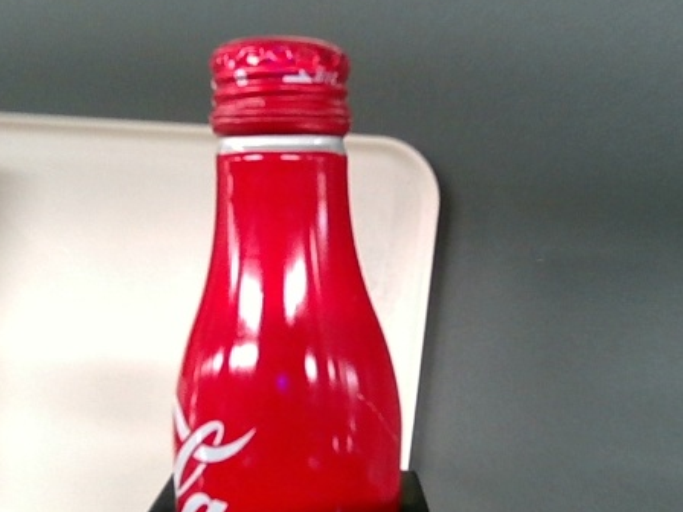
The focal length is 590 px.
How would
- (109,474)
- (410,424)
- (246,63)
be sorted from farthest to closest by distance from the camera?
(109,474) → (410,424) → (246,63)

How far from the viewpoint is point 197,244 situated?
0.34 meters

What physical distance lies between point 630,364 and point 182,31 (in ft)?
1.03

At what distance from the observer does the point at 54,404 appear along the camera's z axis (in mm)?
346

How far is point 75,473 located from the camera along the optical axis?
0.34 meters

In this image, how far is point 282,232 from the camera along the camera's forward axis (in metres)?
0.10

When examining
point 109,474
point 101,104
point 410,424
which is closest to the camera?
point 410,424

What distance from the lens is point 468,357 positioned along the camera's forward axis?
1.032 feet

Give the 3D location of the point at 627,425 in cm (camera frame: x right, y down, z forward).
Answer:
(14.6, 8.7, 29.8)

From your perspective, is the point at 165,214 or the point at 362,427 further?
the point at 165,214

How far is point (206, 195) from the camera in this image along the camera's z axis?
344 millimetres

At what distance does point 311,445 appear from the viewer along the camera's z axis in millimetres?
102

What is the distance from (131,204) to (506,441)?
9.94 inches

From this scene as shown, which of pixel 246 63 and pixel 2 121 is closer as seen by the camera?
pixel 246 63

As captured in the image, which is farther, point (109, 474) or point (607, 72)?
point (109, 474)

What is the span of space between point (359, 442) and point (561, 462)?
23.7 cm

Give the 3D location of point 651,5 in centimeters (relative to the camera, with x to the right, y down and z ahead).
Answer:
(16.1, -13.0, 31.7)

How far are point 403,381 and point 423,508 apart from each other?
194mm

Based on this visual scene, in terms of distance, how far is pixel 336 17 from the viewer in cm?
34.2

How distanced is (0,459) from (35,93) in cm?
22.9

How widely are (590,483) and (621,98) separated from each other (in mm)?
201

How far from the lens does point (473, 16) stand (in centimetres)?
33.0

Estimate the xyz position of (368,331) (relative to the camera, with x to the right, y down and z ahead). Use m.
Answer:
(0.005, 0.014, 0.108)
